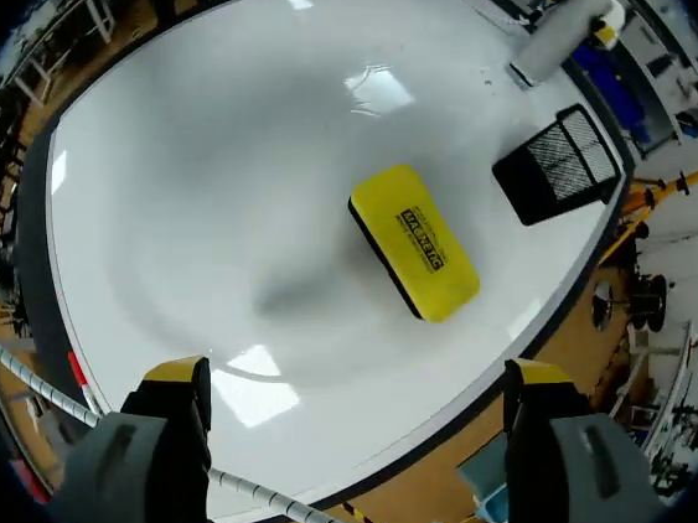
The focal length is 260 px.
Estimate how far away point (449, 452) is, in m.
0.183
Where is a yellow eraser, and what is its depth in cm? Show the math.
Position in the image: (393, 207)
Edge pixels: (374, 176), (455, 309)
Apparent span = √((455 − 374)² + (309 − 176)²) = 156 px
Real span ≈ 10.7 cm
Depth = focal length × real span ÷ apparent span = 260 × 10.7 ÷ 156 = 17.8 cm
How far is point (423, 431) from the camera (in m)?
0.175
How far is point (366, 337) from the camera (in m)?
0.182
